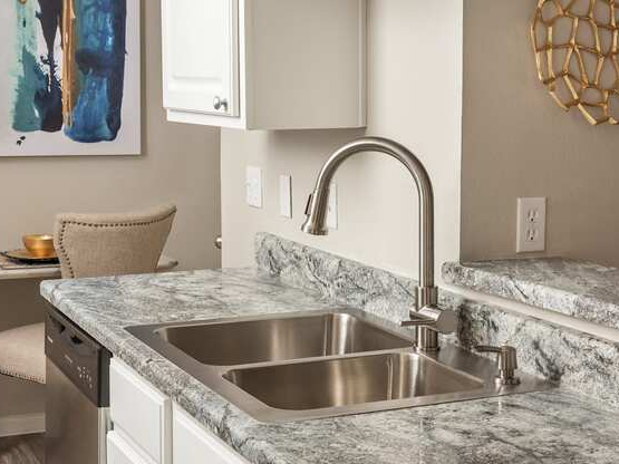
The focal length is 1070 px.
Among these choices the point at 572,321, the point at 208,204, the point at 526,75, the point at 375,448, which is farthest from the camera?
the point at 208,204

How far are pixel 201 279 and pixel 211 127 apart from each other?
2.22 metres

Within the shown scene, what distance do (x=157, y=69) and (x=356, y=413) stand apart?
3.38 m

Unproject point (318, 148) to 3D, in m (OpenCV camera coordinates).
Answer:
(0.02, -0.21, 2.70)

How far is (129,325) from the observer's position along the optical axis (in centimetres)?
225

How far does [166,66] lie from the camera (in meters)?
2.79

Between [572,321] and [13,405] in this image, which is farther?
[13,405]

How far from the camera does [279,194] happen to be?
2.96m

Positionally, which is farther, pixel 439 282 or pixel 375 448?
pixel 439 282

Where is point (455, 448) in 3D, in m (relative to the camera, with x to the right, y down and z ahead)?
(0.20, 0.29, 1.44)

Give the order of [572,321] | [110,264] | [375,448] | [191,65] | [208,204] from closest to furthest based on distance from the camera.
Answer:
[375,448], [572,321], [191,65], [110,264], [208,204]

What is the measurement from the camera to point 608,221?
2.22m

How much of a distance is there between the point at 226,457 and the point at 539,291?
60cm

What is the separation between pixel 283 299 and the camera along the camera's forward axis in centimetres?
257

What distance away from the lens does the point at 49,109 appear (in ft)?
14.9

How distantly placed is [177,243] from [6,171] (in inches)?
33.4

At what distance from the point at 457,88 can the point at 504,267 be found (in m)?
0.36

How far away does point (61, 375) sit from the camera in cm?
258

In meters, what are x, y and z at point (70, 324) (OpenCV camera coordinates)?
(-0.55, 0.21, 2.48)

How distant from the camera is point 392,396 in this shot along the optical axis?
6.62 ft

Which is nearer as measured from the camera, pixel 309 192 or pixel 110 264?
pixel 309 192

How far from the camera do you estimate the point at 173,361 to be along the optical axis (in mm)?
1929

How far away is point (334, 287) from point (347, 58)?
1.80 feet
